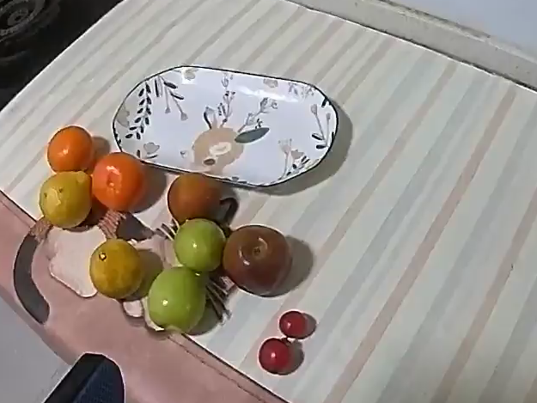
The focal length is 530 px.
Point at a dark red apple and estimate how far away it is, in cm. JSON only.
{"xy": [257, 259], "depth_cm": 48.0}
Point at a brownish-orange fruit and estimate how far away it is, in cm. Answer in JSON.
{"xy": [194, 195], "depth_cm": 52.3}
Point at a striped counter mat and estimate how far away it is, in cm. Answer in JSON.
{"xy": [433, 174], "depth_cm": 58.9}
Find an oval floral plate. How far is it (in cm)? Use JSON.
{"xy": [231, 126], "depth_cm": 62.5}
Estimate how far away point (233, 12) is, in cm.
75.9
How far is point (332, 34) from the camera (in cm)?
72.1
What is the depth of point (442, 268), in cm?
52.6
